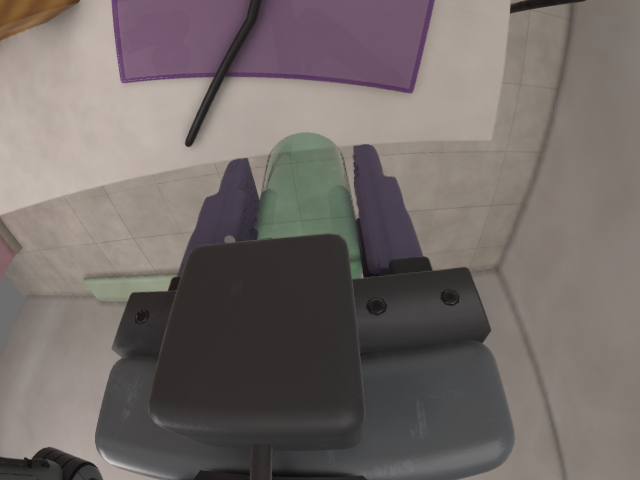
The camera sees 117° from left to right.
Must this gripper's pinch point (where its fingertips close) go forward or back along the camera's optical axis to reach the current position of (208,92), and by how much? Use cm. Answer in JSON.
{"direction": "forward", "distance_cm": 11.4}

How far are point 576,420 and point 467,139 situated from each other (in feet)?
4.428

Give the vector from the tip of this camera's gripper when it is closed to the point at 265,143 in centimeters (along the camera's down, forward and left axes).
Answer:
(-7.1, 16.8, 5.0)

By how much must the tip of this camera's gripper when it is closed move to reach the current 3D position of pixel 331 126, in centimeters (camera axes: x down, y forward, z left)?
(-8.4, 15.6, -2.0)

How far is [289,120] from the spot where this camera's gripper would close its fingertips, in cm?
17.6

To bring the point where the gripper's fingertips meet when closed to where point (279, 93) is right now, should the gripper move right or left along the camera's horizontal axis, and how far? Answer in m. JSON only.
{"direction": "left", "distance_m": 0.031}

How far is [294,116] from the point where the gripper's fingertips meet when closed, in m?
0.174

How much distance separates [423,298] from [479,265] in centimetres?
182.7

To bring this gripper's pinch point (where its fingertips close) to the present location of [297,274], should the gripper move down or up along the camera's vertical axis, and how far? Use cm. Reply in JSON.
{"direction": "down", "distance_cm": 3.9}

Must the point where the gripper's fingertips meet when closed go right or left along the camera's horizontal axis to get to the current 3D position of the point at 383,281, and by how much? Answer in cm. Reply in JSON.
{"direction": "right", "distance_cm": 2.4}

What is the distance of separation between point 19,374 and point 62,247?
1094 mm

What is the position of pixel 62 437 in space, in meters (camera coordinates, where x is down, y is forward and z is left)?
(1.130, 1.104, 1.473)

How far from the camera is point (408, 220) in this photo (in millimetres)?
102

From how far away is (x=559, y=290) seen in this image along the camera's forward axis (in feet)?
3.501

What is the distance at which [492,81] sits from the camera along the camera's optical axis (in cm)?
26.5

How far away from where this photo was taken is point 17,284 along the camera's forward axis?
180.1 cm

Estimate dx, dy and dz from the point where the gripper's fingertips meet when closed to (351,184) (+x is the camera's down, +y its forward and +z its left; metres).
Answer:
(-0.192, 1.102, -0.136)

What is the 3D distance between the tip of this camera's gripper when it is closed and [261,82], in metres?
0.175

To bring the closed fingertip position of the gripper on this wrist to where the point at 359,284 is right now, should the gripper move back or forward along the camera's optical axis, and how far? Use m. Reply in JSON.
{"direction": "back", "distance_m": 0.080}

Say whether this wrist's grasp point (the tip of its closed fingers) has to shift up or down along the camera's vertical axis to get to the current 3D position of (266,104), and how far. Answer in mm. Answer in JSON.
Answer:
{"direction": "up", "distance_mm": 102}
